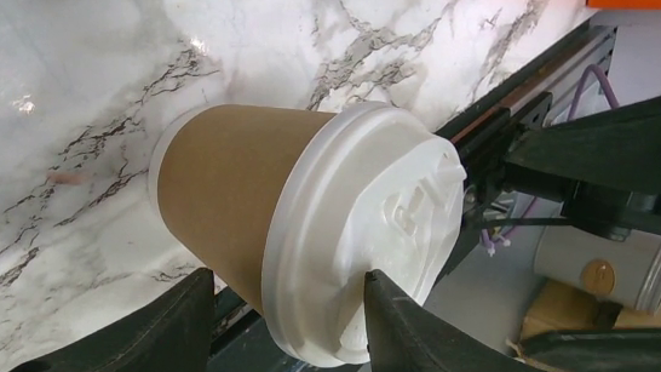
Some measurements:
Is the white lid at 371,200 located on the left relative to the gripper in this image? True or false?
false
